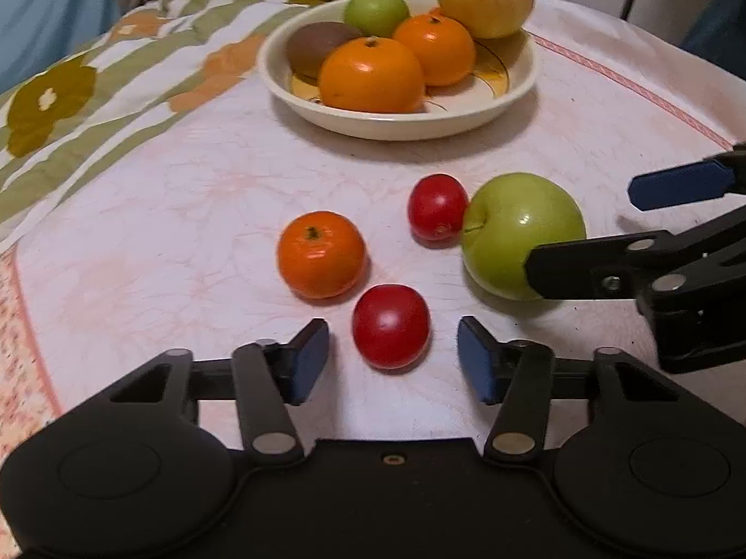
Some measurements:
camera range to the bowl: 20.4 cm.
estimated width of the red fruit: 3.1 cm.
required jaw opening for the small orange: 3.9 cm.
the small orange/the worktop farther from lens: The worktop.
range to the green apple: 14.9 cm.
